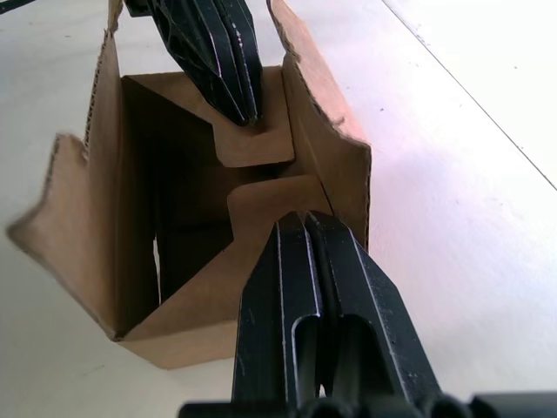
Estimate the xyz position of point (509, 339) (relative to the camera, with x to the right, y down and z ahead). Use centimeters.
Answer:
(10.2, 5.7, 14.5)

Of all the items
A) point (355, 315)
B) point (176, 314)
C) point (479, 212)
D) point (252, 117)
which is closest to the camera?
point (355, 315)

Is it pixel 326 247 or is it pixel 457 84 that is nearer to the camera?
pixel 326 247

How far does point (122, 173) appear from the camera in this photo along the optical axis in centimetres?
11.7

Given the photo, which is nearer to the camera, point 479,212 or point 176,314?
point 176,314

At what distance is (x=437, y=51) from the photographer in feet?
0.880

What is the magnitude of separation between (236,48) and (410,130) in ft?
0.464

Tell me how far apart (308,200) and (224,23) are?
7.1 cm

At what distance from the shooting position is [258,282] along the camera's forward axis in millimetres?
66

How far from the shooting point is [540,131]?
21.8cm

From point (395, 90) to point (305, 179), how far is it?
16.5 centimetres

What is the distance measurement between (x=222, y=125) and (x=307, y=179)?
0.142 feet

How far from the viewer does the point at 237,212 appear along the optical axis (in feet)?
0.372

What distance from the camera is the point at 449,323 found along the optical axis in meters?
0.149

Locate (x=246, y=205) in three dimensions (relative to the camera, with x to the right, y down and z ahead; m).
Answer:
(-0.009, -0.001, 0.114)

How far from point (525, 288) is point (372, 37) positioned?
0.217 meters

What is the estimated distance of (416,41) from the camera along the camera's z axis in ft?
0.906

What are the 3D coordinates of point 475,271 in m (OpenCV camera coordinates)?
(0.098, 0.031, 0.164)

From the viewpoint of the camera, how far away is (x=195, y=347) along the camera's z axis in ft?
0.355

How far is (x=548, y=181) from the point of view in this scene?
19.6cm

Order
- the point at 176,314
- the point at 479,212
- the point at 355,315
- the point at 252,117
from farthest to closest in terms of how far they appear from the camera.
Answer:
1. the point at 479,212
2. the point at 252,117
3. the point at 176,314
4. the point at 355,315

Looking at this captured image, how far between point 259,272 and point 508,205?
17.7 centimetres

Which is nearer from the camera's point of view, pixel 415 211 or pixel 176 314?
pixel 176 314
